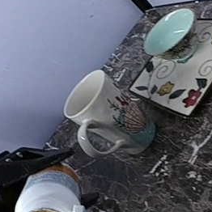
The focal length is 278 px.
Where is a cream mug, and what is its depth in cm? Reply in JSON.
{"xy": [103, 112], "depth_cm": 40.3}
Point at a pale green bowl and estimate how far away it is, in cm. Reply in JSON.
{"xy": [169, 31], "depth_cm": 55.2}
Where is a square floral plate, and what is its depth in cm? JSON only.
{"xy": [192, 68], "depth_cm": 49.9}
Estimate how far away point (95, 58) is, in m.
0.854
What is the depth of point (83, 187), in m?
0.511
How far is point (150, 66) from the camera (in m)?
0.593
